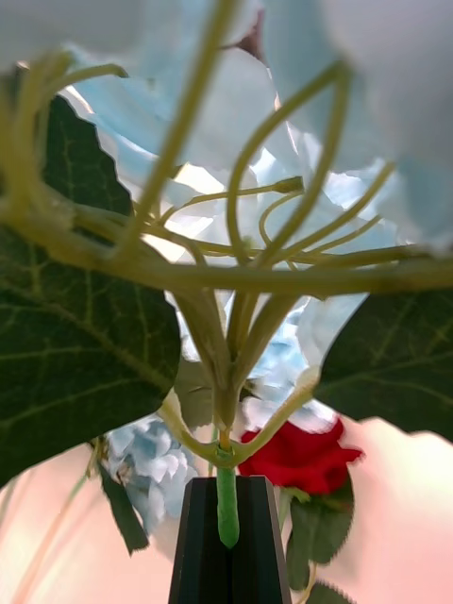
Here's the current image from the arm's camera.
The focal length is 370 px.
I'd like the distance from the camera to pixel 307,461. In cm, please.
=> 29
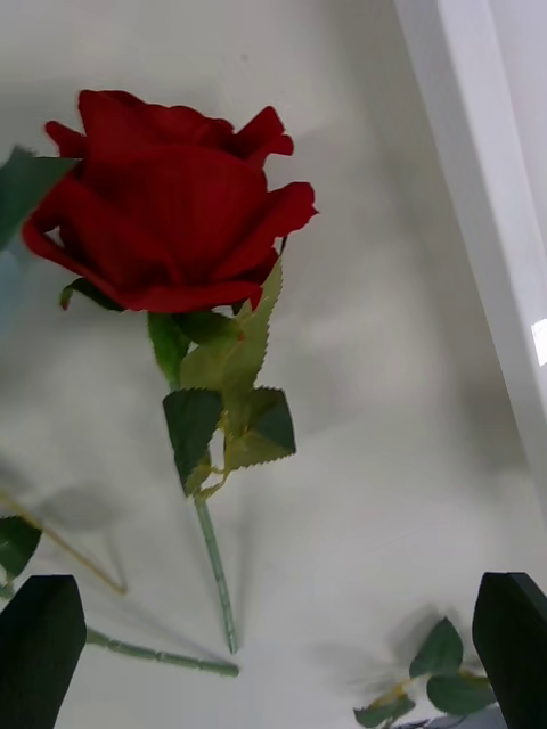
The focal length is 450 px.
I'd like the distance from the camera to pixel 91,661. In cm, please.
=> 30
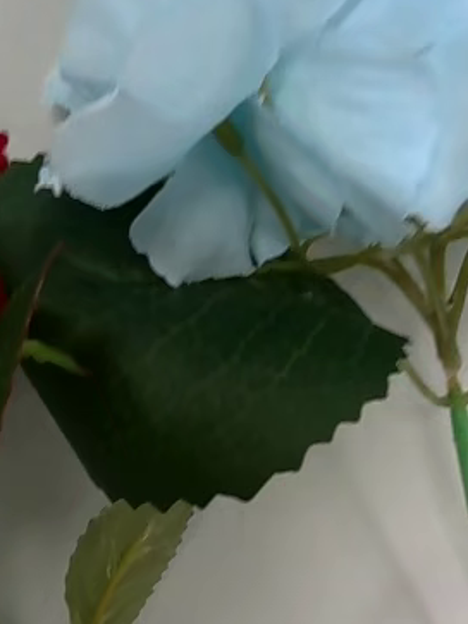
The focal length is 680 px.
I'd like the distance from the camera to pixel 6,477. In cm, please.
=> 14
